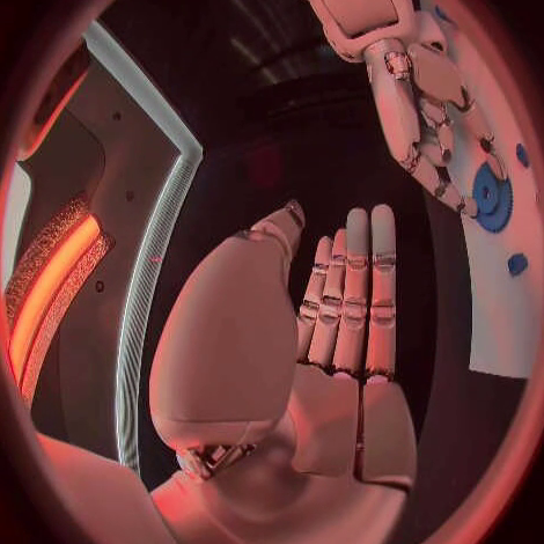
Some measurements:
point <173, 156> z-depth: 128.0 centimeters.
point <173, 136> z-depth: 123.4 centimeters.
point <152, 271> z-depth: 111.4 centimeters.
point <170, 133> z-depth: 120.3 centimeters.
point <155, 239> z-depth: 115.7 centimeters.
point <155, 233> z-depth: 116.1 centimeters.
